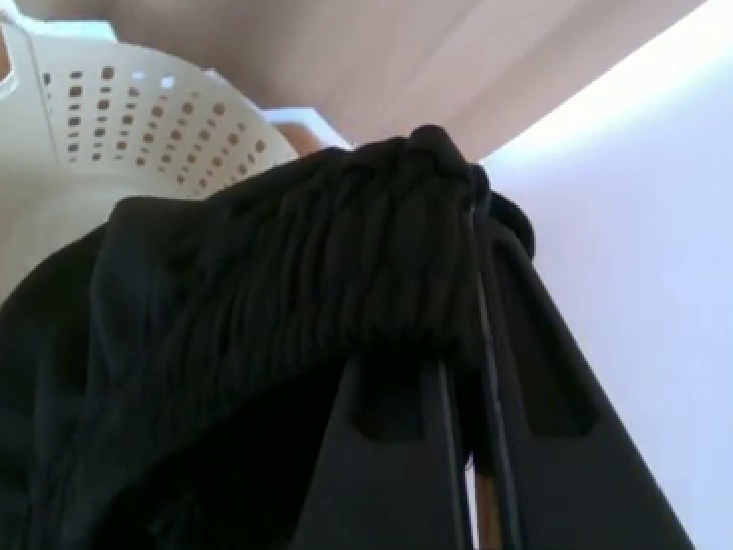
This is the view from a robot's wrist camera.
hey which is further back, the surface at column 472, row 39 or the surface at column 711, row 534 surface at column 472, row 39
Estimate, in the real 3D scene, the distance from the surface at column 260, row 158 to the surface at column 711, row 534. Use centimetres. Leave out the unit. 67.1
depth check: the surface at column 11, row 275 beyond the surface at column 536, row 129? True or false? False.
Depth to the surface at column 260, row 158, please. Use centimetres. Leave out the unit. 87.1
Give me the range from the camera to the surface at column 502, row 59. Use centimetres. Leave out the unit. 96.3
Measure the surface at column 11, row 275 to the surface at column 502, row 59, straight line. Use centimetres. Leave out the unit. 76.5
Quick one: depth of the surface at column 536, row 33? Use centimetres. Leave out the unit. 90.4
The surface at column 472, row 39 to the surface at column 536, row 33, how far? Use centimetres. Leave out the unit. 9.2
